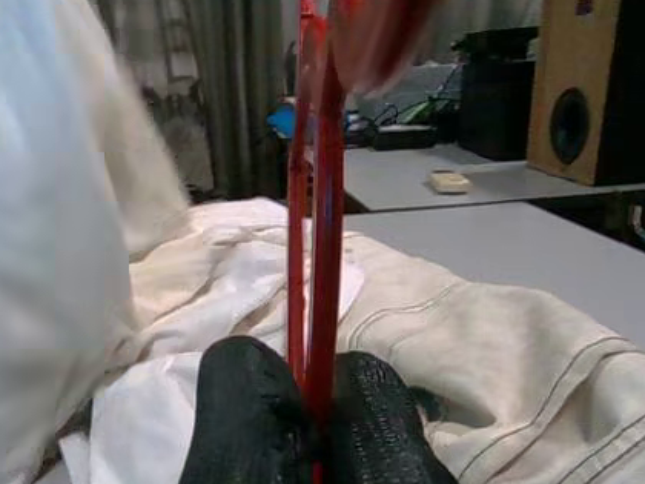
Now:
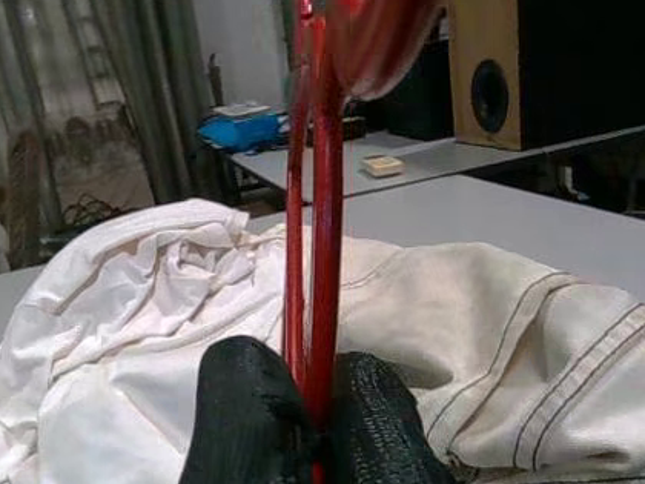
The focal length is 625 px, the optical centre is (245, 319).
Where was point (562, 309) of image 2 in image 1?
[616, 376]
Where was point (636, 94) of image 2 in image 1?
out of view
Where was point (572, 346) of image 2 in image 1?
[619, 415]
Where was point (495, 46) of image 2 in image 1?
[584, 76]
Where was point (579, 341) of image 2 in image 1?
[628, 412]
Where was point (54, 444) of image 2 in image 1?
[106, 423]
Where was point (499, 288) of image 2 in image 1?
[555, 342]
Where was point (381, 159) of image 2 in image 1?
[449, 174]
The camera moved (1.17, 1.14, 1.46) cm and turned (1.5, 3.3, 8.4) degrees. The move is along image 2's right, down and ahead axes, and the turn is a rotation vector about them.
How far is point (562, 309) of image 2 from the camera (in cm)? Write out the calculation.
In image 1: (616, 376)
Lens distortion: small
With the camera's turn undone = (616, 376) rotated by (-1.5, -3.3, -8.4) degrees = (575, 340)
Shift in y = 340 − 309 = 31 px
Pixels from centre = 340 − 319 = 21 px
Depth = (focal length × move down − pixels from centre × move ahead) ÷ shift = (625 × 1.14 − 21 × 1.46) ÷ 31 = (712.5 − 30.66) ÷ 31 = 681.84 ÷ 31 = 22.0 cm
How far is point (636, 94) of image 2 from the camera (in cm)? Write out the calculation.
In image 1: out of view, so can't triangulate
Depth ≈ 91.5 cm
